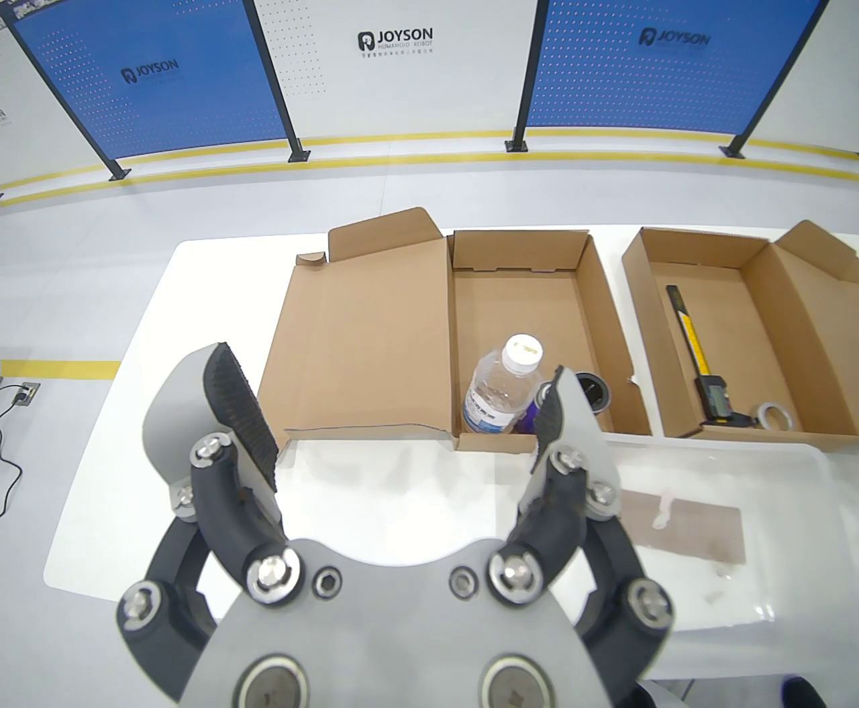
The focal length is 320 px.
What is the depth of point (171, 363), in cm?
49.8
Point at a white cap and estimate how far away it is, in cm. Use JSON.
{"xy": [523, 350], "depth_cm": 26.3}
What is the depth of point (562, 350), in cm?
45.9
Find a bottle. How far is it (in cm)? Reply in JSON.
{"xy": [505, 382], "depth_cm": 28.8}
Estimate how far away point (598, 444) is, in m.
0.092
